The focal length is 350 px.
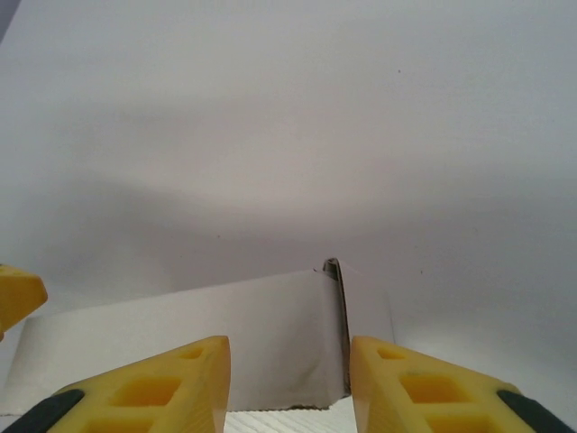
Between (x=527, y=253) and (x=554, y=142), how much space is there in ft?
0.194

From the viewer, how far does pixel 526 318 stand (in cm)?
16.4

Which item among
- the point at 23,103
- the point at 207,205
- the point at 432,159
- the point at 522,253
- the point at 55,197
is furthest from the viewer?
the point at 23,103

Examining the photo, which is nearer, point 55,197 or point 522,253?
point 522,253

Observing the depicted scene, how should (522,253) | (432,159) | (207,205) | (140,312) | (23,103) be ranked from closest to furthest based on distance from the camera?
(140,312) < (522,253) < (432,159) < (207,205) < (23,103)

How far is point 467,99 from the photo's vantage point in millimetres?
203

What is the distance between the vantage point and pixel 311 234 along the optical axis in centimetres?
22.1

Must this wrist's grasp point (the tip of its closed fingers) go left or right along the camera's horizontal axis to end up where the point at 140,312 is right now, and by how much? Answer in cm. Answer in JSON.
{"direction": "left", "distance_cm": 5.6}

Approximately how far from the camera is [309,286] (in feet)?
0.340

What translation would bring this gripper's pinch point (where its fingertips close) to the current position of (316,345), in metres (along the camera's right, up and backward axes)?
(0.006, 0.001, 0.000)

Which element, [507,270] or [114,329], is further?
[507,270]

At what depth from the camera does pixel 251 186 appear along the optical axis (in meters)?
0.250

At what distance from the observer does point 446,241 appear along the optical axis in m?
0.187

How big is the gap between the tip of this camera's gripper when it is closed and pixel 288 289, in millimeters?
19

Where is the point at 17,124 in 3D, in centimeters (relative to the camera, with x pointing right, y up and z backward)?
(-32.6, 11.0, -41.6)

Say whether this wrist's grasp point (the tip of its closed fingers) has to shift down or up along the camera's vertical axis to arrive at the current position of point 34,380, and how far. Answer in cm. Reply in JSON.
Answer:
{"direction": "down", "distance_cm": 3.1}

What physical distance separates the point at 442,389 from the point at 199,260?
204 mm

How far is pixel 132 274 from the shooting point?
0.275m

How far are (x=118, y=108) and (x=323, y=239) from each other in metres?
0.253

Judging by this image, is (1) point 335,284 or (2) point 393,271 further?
(2) point 393,271

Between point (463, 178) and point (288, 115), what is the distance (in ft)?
0.411

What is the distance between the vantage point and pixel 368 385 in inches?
3.00

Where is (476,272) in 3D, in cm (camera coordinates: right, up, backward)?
(9.5, -2.9, -17.8)

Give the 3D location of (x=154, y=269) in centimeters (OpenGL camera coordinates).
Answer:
(-10.3, -4.0, -26.7)

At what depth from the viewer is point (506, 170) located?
18.4 centimetres

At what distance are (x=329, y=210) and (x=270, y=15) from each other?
0.179m

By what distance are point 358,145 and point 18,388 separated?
0.689 feet
